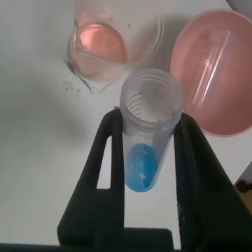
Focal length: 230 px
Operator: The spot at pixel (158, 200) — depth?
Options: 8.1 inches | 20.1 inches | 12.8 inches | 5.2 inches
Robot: 12.8 inches
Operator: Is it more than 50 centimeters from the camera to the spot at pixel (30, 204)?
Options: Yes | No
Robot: No
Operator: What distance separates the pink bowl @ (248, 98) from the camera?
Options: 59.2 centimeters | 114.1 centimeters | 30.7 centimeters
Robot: 30.7 centimeters
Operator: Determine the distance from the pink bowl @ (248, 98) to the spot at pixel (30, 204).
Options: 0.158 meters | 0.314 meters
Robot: 0.314 meters
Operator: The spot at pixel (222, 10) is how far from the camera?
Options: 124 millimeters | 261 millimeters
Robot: 261 millimeters
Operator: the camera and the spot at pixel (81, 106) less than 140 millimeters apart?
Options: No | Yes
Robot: No
